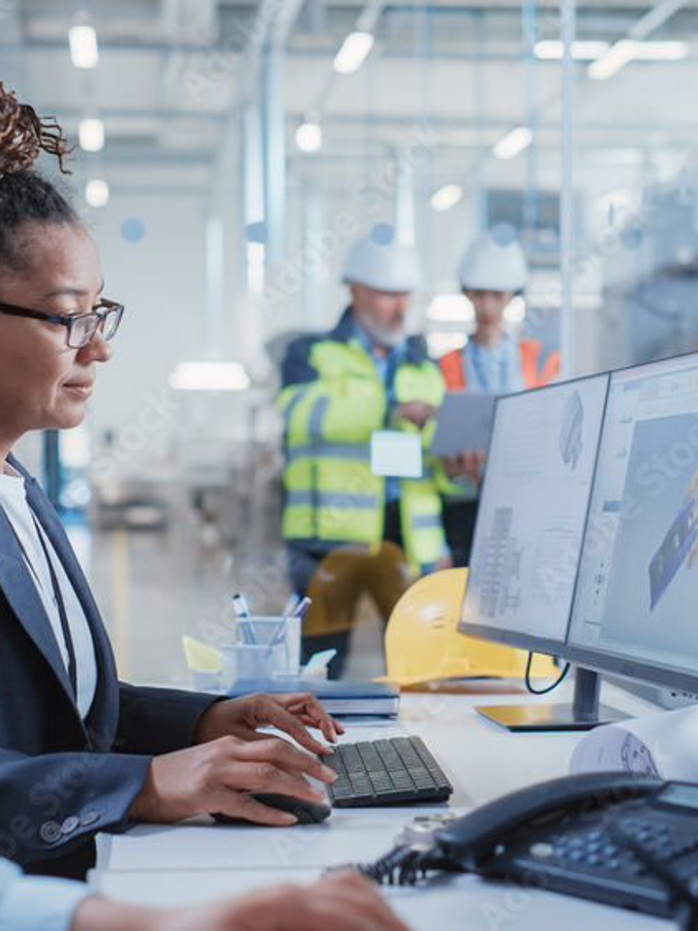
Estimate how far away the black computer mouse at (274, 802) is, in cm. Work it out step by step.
Endpoints: (212, 814), (329, 814)
True size ≈ 11.7 cm
Size in pixels = 329 - 212 = 117 px
Focal length ≈ 1240 px
Distance = focal length × true size / size in pixels = 1240 × 11.7 / 117 = 124.0 cm
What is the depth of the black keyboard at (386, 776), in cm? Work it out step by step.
Endpoints: (328, 792), (450, 783)
True size ≈ 13.6 cm
Size in pixels = √((450 - 328)² + (792 - 783)²) = 122 px
Distance = focal length × true size / size in pixels = 1240 × 13.6 / 122 = 138.2 cm
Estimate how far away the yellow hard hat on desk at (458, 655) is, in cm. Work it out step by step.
Endpoints: (376, 678), (555, 664)
True size ≈ 35.5 cm
Size in pixels = √((555 - 376)² + (678 - 664)²) = 180 px
Distance = focal length × true size / size in pixels = 1240 × 35.5 / 180 = 244.6 cm
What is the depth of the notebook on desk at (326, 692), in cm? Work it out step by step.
Endpoints: (228, 695), (398, 695)
True size ≈ 26.0 cm
Size in pixels = 398 - 228 = 170 px
Distance = focal length × true size / size in pixels = 1240 × 26.0 / 170 = 189.6 cm
